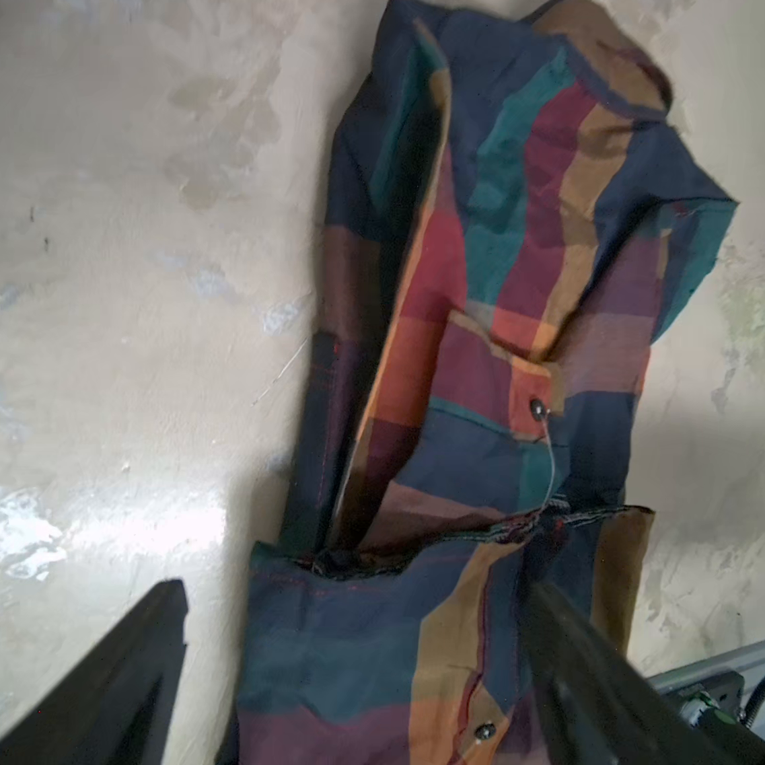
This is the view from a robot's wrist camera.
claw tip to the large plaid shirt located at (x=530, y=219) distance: 0.236 metres
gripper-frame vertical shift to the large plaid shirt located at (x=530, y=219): 0.033 metres up
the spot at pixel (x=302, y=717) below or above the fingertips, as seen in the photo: below
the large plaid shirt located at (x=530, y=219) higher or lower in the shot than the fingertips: higher
